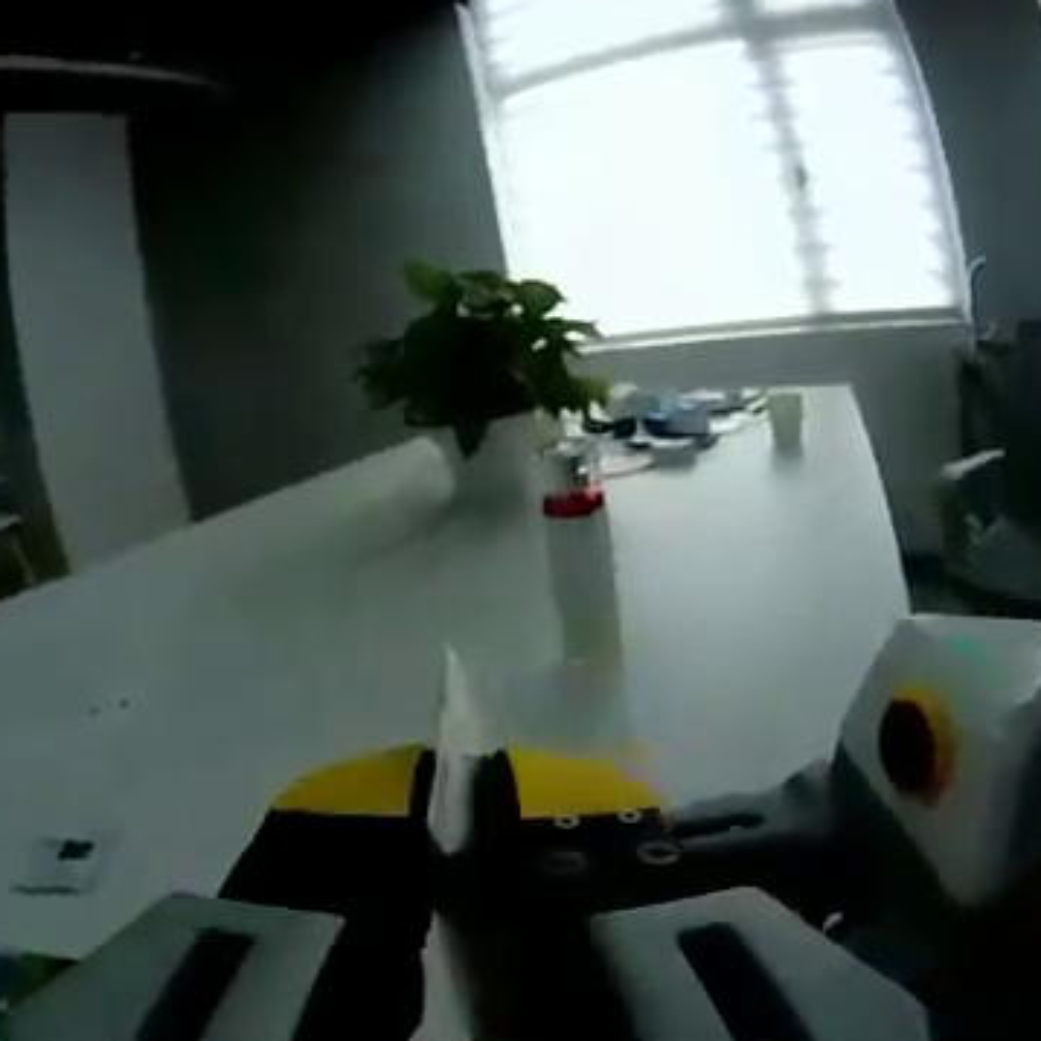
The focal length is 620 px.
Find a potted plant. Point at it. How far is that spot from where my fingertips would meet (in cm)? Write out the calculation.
Where the fingertips would meet: at (444, 706), depth ≈ 12.4 cm
Potted plant: at (475, 367), depth ≈ 85.2 cm
Forward = object depth - fingertip depth = 85.2 - 12.4 = 72.8 cm
Right of the fingertips ≈ 2.9 cm
Down from the fingertips ≈ -19.1 cm
Straight-line distance = √(forward² + right² + down²) = √(72.8² + 2.9² + (-19.1)²) = 75.3 cm
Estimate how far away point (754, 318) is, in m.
1.971
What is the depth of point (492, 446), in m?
0.902
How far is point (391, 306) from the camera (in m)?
2.676
